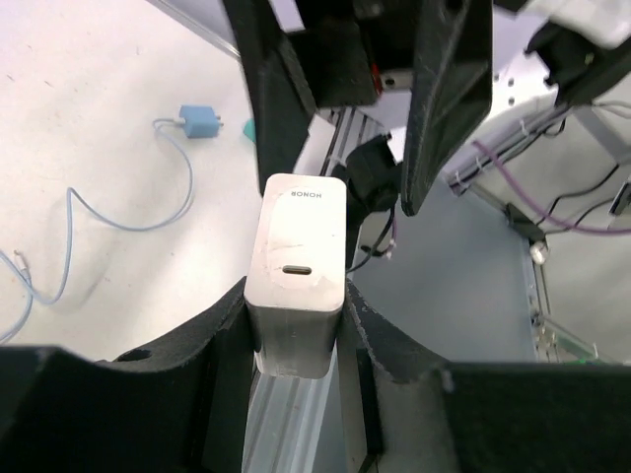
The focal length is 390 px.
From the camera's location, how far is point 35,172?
16.37 inches

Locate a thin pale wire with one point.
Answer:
(142, 229)

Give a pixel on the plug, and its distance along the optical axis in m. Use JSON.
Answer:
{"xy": [20, 258], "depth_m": 0.365}

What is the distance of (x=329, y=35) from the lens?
191mm

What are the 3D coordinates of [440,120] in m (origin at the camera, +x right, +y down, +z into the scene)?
(0.056, -0.052, 0.170)

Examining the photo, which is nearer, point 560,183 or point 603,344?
point 560,183

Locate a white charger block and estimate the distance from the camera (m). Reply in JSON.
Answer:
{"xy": [296, 267], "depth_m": 0.118}

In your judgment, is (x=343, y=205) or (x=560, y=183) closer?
(x=343, y=205)

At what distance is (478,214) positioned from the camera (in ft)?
2.83

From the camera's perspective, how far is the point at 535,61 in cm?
42.8

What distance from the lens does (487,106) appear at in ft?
0.61

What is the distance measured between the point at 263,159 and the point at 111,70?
0.47 meters

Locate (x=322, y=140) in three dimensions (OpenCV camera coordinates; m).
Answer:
(0.016, -0.179, 0.702)

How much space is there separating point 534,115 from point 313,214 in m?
0.74

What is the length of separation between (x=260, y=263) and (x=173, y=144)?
468mm

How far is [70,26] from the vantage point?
0.53 metres

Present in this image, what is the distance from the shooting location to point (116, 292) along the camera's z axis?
0.40m

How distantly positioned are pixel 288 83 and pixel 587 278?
49.48 inches

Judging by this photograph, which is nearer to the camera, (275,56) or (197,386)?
(197,386)

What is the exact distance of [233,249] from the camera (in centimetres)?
49.8

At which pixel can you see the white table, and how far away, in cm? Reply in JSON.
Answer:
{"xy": [79, 89], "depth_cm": 49.4}

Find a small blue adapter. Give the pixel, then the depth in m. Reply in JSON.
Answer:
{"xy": [197, 120], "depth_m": 0.535}
